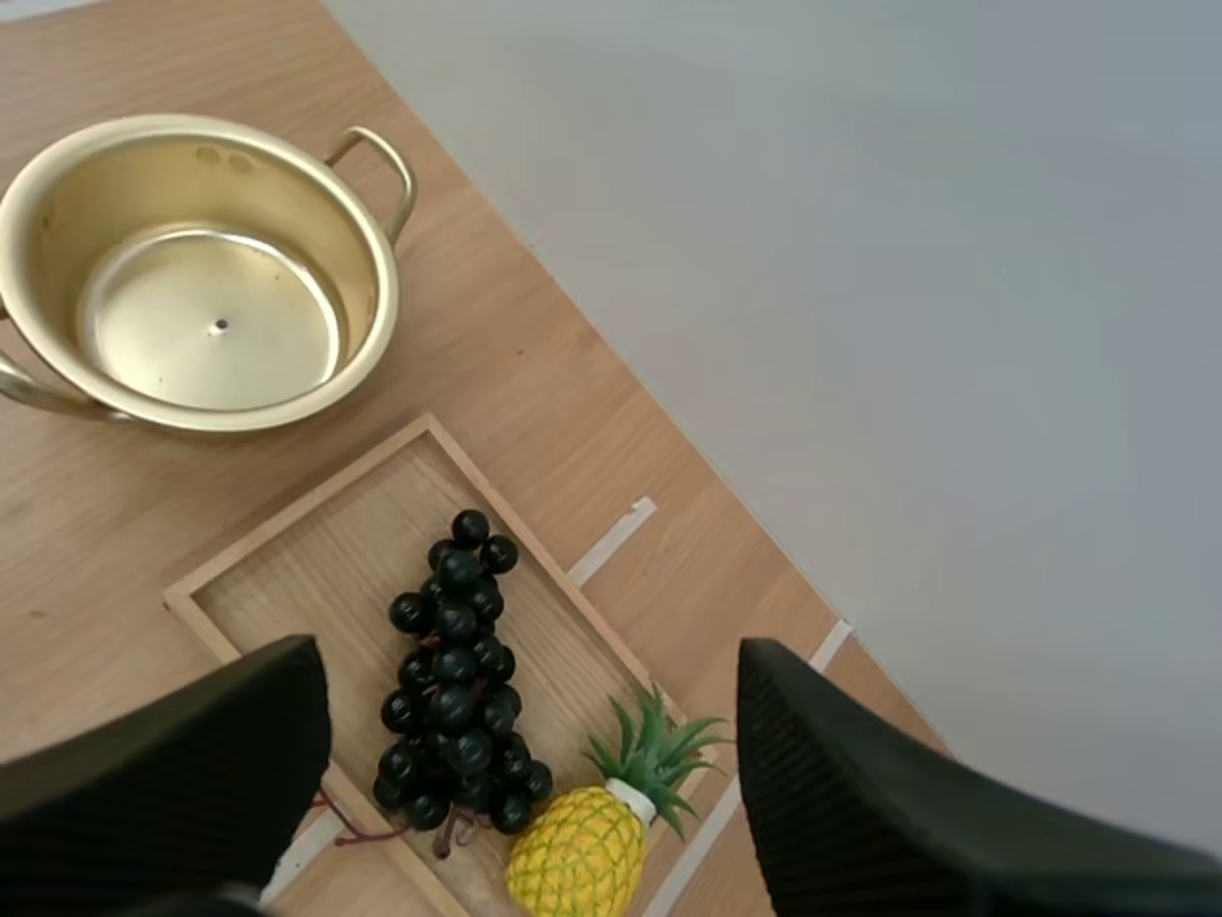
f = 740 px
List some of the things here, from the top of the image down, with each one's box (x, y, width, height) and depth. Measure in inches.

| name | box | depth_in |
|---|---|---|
| gold metal pot | [0, 115, 416, 319] | 15.5 |
| wooden tray | [166, 416, 485, 501] | 15.1 |
| black grape bunch | [372, 508, 180, 327] | 13.2 |
| yellow toy pineapple | [506, 686, 223, 231] | 13.4 |

